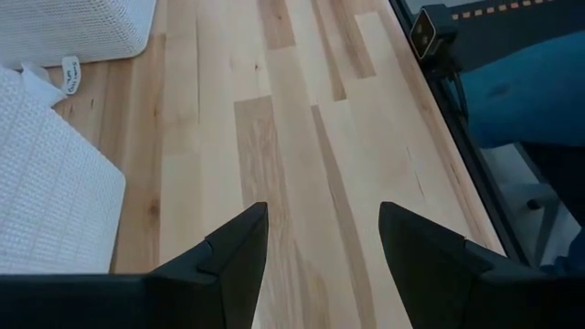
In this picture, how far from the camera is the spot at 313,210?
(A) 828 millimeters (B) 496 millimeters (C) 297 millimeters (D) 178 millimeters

C

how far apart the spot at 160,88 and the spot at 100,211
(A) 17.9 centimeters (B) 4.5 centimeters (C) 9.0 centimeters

A

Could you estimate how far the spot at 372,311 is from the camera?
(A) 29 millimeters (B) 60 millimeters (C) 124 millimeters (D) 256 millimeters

D

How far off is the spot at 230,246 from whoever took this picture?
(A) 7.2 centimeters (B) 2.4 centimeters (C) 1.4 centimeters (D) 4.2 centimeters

A

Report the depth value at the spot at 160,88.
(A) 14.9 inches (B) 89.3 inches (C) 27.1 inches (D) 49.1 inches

A

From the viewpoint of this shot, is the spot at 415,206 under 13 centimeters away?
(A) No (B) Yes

A

